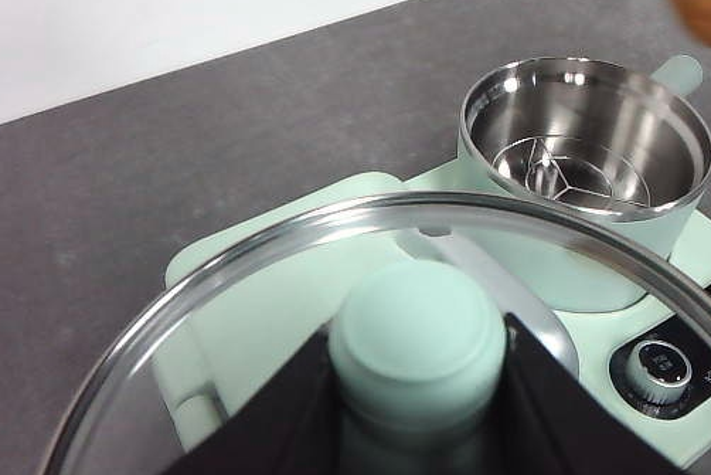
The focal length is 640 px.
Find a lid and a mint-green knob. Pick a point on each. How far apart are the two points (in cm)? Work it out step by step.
Lid: pixel (281, 397), depth ~ 9.1 cm
Mint-green knob: pixel (418, 332), depth ~ 10.6 cm
Offset across the image ~ 2.0 cm
Depth offset = 10.6 - 9.1 = 1.5 cm
Total distance = sqrt(offset across the image**2 + depth offset**2) = sqrt(2.0**2 + 1.5**2) = 2.5 cm
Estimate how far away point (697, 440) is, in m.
0.352
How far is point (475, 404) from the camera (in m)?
0.102
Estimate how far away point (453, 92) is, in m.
0.666
